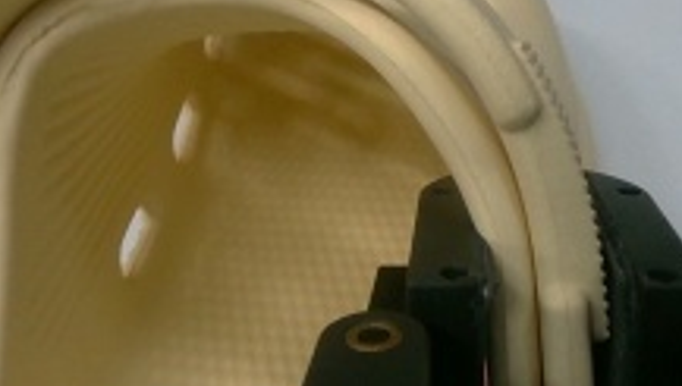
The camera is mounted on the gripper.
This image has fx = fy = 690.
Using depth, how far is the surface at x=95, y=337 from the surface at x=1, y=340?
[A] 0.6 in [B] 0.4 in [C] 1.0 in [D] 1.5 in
D
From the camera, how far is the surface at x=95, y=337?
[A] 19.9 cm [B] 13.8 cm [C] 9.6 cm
B
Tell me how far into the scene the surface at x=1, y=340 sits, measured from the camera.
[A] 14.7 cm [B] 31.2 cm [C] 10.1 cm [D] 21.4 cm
C
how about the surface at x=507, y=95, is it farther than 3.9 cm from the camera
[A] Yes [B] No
A
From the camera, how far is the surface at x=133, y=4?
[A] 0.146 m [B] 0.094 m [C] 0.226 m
B
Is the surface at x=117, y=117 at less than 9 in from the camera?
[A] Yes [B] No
A
